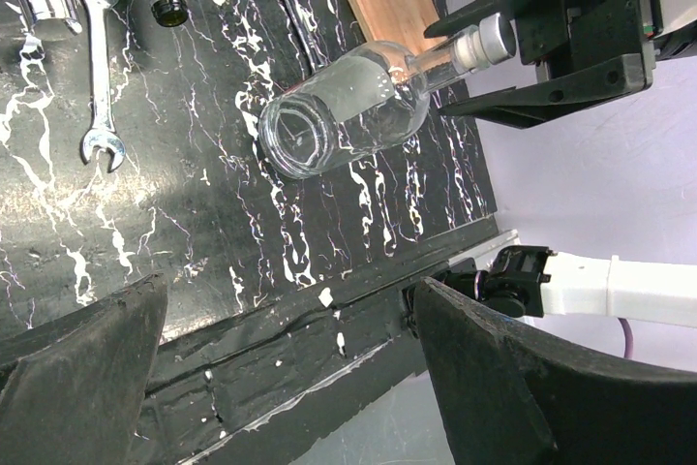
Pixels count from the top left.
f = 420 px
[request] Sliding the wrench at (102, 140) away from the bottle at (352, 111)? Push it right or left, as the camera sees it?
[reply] Left
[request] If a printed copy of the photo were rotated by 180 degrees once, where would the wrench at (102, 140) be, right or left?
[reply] Right
